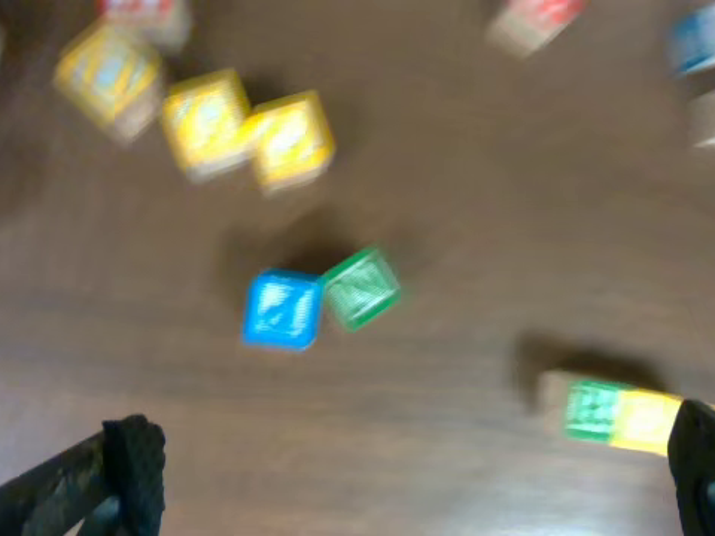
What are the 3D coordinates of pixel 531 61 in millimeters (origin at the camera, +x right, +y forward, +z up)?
(103, 279, 123)

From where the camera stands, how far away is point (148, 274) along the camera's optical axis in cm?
25.0

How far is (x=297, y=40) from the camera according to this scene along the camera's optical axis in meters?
0.264

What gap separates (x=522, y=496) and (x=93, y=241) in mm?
265

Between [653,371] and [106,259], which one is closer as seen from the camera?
[106,259]

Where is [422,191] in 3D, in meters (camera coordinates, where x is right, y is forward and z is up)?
(0.036, 0.268, 0.043)

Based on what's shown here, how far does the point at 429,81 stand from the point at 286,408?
19.6cm

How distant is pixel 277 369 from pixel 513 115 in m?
0.195

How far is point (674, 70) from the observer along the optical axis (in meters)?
0.290

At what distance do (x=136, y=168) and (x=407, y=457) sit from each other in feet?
0.674

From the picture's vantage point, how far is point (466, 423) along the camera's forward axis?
0.265m

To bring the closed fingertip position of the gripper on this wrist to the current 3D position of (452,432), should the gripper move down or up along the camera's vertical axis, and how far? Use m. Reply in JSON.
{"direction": "down", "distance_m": 0.057}

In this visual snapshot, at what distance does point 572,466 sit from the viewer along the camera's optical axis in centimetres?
27.1

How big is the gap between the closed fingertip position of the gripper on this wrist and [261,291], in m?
0.142

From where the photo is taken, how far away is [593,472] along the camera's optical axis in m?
0.272

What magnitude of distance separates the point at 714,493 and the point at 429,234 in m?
0.205

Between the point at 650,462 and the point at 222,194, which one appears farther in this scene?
the point at 650,462

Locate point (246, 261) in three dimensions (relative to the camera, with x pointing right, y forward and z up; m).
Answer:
(-0.056, 0.256, 0.003)

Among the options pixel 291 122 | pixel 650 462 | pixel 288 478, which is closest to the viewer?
pixel 291 122

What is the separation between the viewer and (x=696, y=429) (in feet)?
0.248

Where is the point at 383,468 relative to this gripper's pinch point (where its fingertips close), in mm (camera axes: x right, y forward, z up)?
(6, 164, -74)

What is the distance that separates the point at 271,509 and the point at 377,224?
159 mm

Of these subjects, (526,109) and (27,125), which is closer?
(27,125)

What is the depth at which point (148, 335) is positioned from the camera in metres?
0.249

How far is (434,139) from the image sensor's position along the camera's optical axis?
27.0 centimetres

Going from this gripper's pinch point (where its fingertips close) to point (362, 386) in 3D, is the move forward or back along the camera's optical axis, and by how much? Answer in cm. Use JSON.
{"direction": "forward", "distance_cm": 16.5}

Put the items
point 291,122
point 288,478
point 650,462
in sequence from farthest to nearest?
point 650,462, point 288,478, point 291,122
